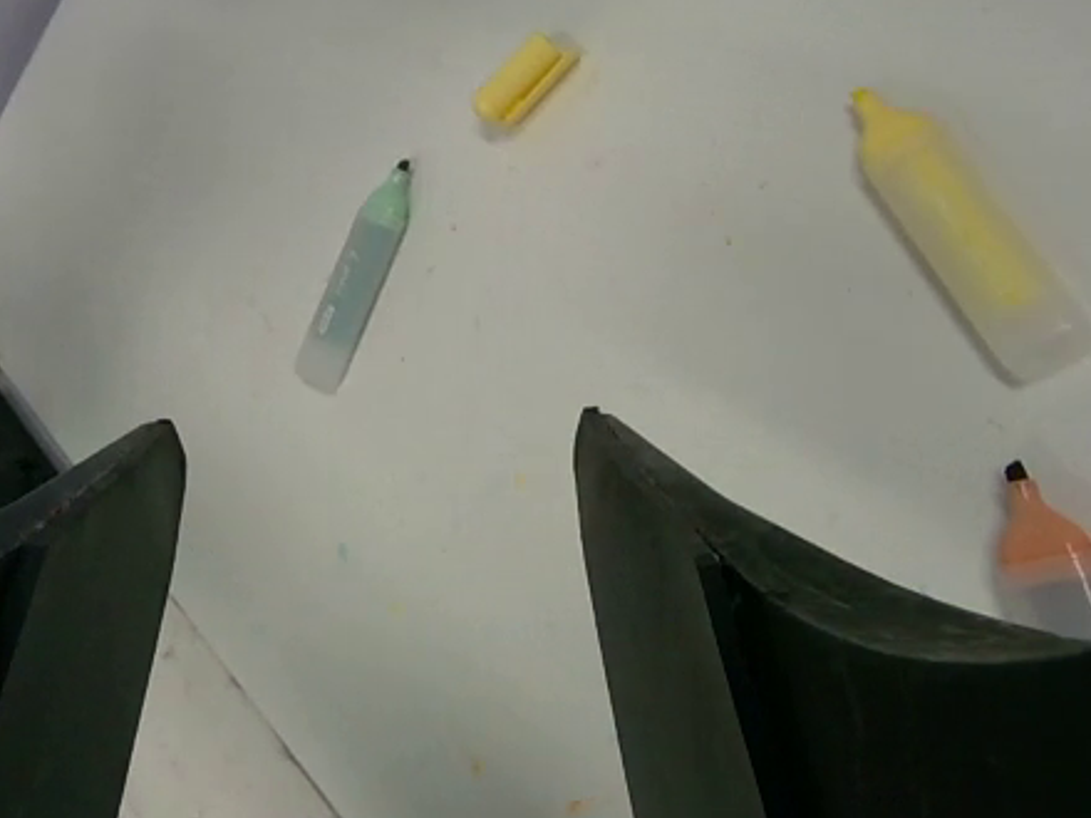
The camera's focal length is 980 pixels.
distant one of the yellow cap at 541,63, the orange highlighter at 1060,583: The yellow cap
